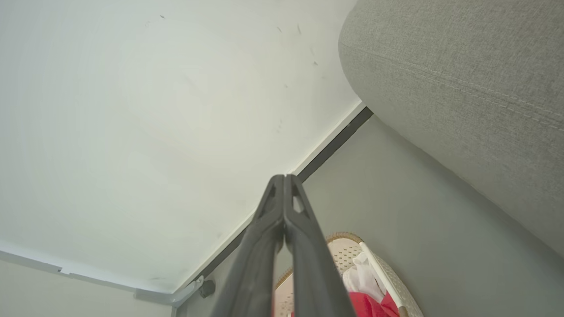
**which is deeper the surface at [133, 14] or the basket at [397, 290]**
The surface at [133, 14].

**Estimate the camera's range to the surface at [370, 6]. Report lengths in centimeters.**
34.9 centimeters.

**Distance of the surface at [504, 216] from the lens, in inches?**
14.0 inches.

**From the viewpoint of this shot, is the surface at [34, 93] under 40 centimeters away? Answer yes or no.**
No.

